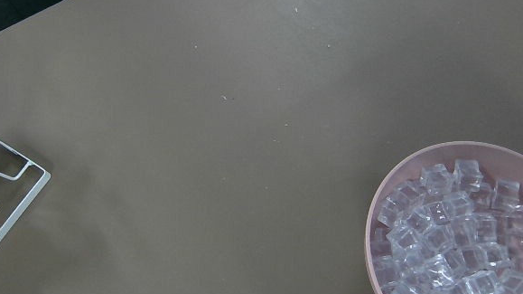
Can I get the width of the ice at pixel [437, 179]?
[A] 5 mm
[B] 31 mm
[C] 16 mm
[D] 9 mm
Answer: B
